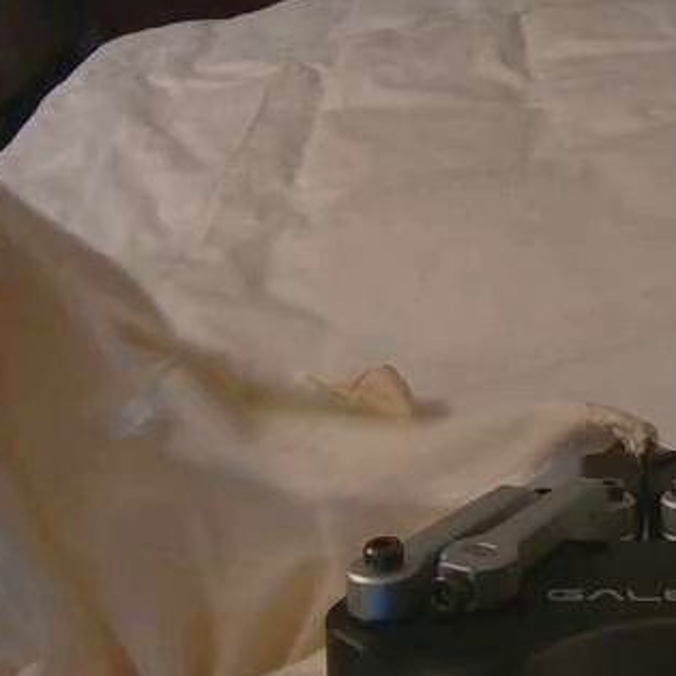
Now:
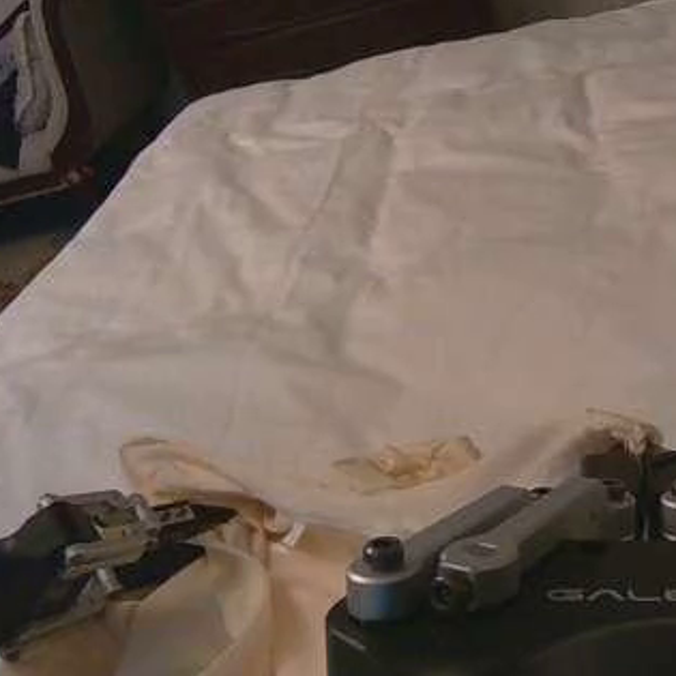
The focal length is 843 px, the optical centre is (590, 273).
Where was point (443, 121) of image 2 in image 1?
[373, 59]
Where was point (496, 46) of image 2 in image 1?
out of view
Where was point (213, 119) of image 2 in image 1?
[128, 58]
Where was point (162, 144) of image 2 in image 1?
[72, 84]
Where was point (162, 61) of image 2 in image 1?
[76, 5]
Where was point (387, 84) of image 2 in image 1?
[315, 23]
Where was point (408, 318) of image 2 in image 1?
[335, 254]
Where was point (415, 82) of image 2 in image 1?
[344, 21]
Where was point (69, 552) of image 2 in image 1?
moved
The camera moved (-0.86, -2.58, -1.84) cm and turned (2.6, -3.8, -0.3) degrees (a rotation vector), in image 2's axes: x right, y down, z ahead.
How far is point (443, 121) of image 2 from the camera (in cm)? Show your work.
Same point in image 1: (373, 59)
Lens distortion: small
Without the rotation = (373, 59) rotated by (-2.6, 3.8, 0.3) degrees = (435, 101)
Parallax in y = 101 - 121 = -20 px
Pixels from centre = 101 - 273 = -172 px
Depth = (focal length × move down - pixels from centre × move ahead) / parallax = (843 × (-2.58) - (-172) × (-1.84)) / (-20) = (-2174.94 - 316.48) / (-20) = -2491.42 / (-20) = 124.6 cm
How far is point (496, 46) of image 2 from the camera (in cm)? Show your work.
Same point in image 1: out of view, so can't triangulate
Depth ≈ 156.6 cm
